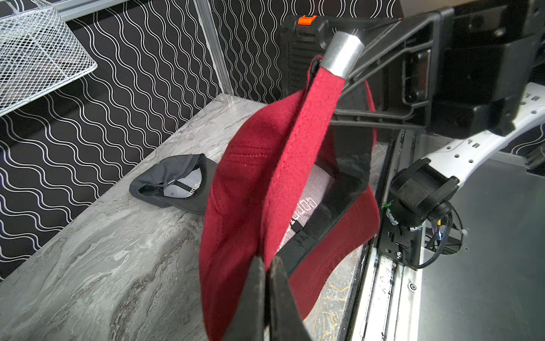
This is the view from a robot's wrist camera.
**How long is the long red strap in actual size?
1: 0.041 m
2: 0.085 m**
2

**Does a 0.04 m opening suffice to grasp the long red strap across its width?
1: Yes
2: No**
1

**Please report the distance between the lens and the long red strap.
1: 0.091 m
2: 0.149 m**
1

